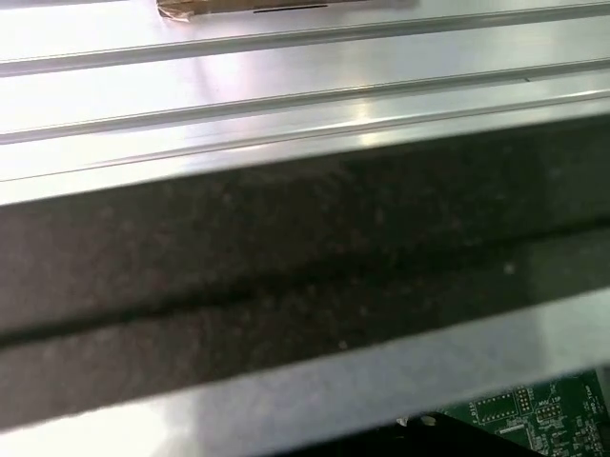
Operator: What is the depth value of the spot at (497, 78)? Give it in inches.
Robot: 9.1
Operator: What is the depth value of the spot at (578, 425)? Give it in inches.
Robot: 7.0
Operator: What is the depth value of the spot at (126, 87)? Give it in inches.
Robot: 8.0
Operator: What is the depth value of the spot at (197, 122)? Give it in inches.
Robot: 8.1
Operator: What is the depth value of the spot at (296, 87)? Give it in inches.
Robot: 8.4
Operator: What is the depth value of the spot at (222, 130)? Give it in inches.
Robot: 8.1
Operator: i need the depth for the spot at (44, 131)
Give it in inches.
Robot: 7.7
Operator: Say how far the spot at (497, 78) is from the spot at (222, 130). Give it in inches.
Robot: 6.7
